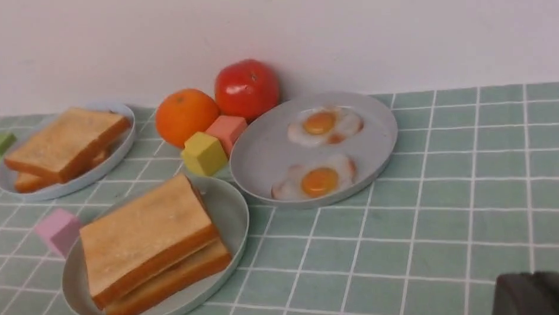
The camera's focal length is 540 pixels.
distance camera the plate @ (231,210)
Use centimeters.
It's about 55.1 centimeters away.

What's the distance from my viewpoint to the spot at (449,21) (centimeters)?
Its depth is about 56.7 centimeters.

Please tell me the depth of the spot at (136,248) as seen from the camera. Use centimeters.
The depth is 48.5 centimeters.

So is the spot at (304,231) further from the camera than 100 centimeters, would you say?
no

